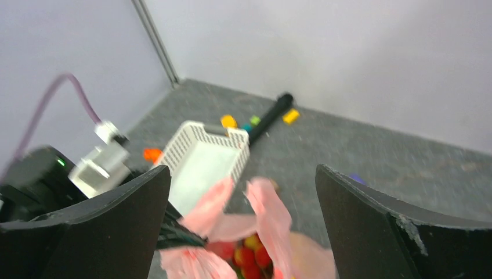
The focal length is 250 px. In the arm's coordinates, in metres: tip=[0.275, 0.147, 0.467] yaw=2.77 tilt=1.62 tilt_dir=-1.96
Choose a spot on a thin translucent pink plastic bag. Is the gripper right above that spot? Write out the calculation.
Thin translucent pink plastic bag: at (188, 263)
Going straight down, the gripper lands: below the image
Gap right in the image ≈ -0.126 m
Gap up in the image ≈ 0.023 m
Image right, in the arm's axes = (cos(yaw), sin(yaw)) = (cos(2.77), sin(2.77)) = (-0.932, 0.363)
Image up, in the arm's axes = (-sin(yaw), cos(yaw)) = (-0.363, -0.932)
Move = gap right × image right + gap up × image up = -0.126 × (-0.932, 0.363) + 0.023 × (-0.363, -0.932) = (0.109, -0.067) m
Goal = tip + move = (0.275, 0.147) + (0.109, -0.067) = (0.384, 0.080) m
Length of the move = √(0.109² + (-0.067)²) = 0.128 m
Lined up (within 0.02 m)? 0.128 ≥ 0.02, so no
